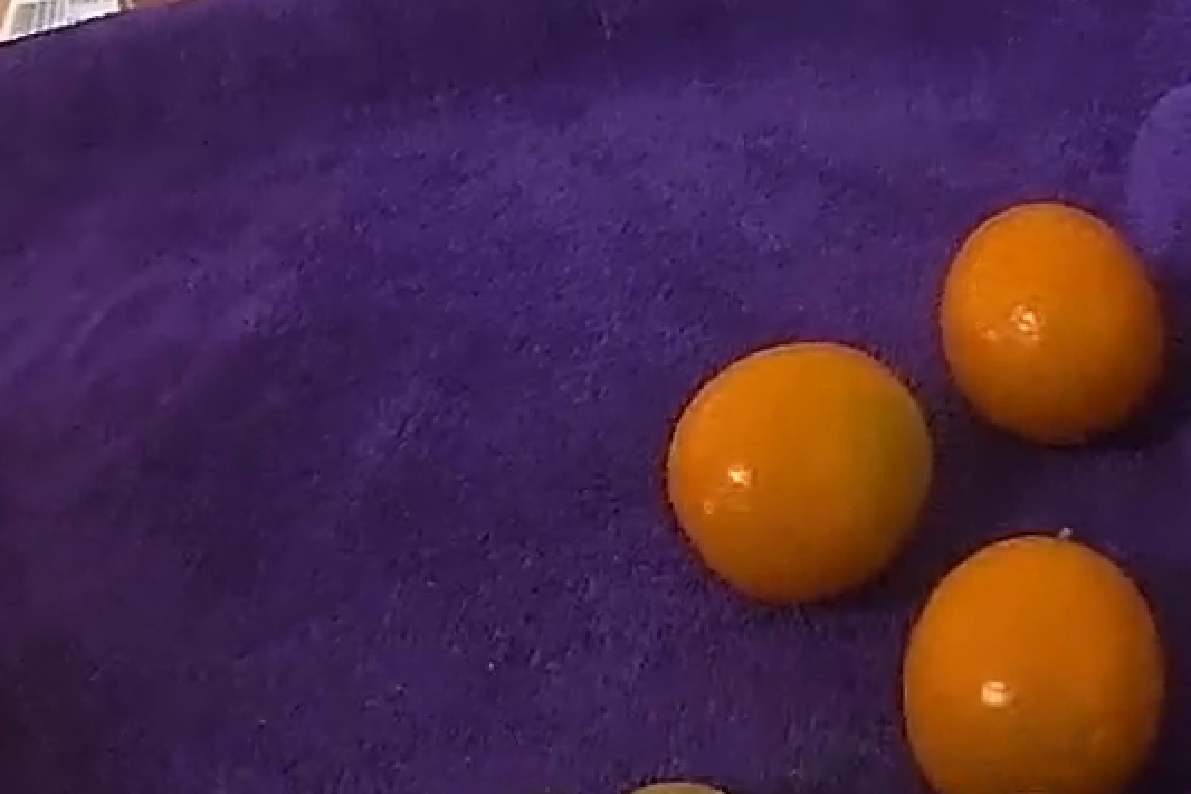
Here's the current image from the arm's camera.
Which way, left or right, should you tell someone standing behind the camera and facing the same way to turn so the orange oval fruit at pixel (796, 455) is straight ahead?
right
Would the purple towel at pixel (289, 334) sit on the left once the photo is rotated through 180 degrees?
no
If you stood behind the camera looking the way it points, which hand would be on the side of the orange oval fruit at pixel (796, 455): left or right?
right
